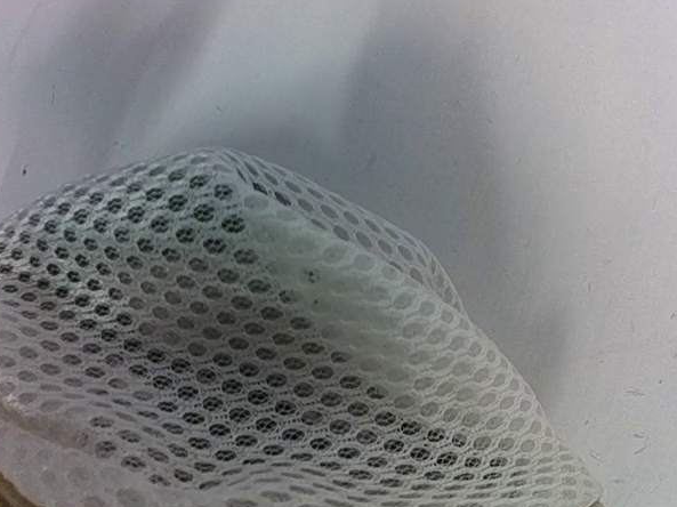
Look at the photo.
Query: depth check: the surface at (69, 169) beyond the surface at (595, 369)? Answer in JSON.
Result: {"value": true}
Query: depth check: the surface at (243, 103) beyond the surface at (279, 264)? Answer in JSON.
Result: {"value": true}
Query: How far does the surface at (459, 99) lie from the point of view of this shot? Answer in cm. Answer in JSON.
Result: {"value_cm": 11.8}
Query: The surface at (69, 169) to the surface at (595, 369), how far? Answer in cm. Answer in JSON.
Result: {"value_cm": 22.1}
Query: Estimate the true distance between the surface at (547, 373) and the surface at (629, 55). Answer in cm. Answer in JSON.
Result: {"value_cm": 12.2}
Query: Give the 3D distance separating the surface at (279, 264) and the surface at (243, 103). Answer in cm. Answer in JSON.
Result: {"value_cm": 6.3}
